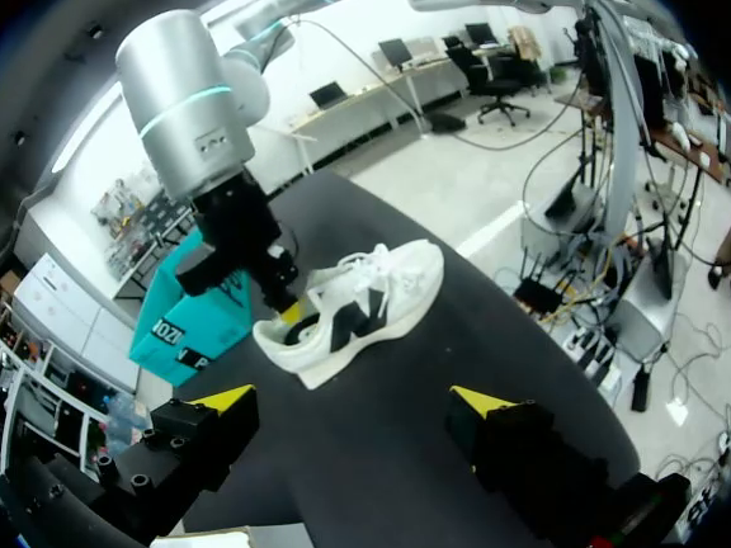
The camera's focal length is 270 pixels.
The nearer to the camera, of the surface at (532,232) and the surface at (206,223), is the surface at (206,223).
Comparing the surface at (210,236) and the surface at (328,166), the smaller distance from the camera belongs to the surface at (210,236).
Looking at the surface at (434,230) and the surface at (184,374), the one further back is the surface at (434,230).
